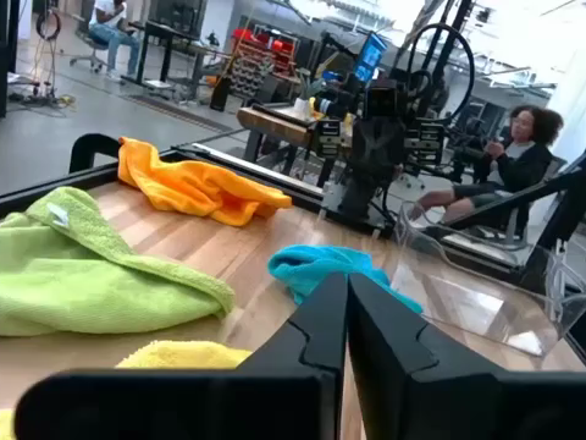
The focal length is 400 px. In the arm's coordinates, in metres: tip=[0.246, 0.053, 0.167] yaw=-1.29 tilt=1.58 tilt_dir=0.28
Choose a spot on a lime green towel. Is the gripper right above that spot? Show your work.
Lime green towel: pixel (40, 274)
Spot straight below the gripper: below the image
Error right in the image ≈ -0.200 m
Error up in the image ≈ 0.196 m
Image right, in the arm's axes = (cos(yaw), sin(yaw)) = (cos(-1.29), sin(-1.29)) = (0.277, -0.961)
Image up, in the arm's axes = (-sin(yaw), cos(yaw)) = (0.961, 0.277)
Move = error right × image right + error up × image up = -0.200 × (0.277, -0.961) + 0.196 × (0.961, 0.277) = (0.133, 0.246) m
New position = tip + move = (0.246, 0.053) + (0.133, 0.246) = (0.379, 0.299) m
Length of the move = √(0.133² + 0.246²) = 0.280 m
Lined up (within 0.02 m)? 0.280 ≥ 0.02, so no
